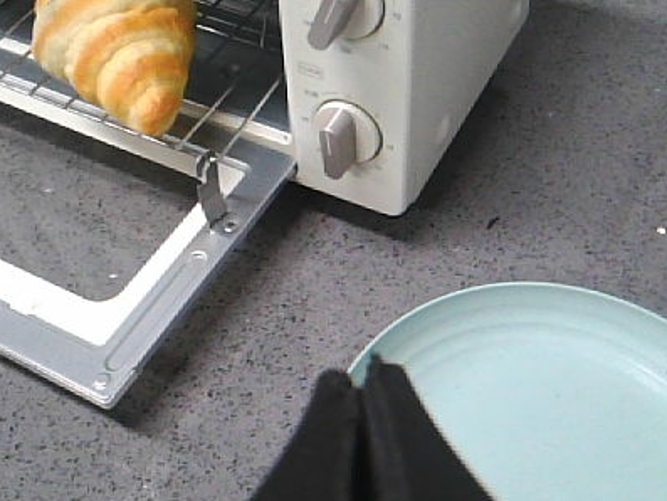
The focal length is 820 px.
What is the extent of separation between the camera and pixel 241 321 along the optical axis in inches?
16.55

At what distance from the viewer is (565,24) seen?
58.4cm

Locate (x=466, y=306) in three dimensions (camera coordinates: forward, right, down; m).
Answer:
(0.398, 0.064, 0.027)

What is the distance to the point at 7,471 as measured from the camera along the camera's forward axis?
14.74 inches

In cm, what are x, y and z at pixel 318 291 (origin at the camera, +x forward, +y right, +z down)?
(43.2, -0.8, 2.1)

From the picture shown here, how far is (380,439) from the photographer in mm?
92

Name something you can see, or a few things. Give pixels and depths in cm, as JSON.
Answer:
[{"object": "pale green plate", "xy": [615, 461], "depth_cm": 35.9}, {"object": "bread", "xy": [116, 34], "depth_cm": 39.4}]

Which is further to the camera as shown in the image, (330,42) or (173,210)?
(173,210)

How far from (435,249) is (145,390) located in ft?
0.550

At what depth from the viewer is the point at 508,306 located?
400 millimetres

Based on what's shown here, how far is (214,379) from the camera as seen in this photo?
15.71 inches

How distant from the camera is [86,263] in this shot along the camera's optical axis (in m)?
0.449

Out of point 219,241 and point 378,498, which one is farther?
point 219,241

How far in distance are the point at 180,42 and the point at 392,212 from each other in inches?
5.38

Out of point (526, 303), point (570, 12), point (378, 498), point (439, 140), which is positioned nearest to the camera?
point (378, 498)

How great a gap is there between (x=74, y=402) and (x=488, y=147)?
0.276 meters

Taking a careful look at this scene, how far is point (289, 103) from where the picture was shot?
40.6cm

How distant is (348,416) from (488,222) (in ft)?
1.233
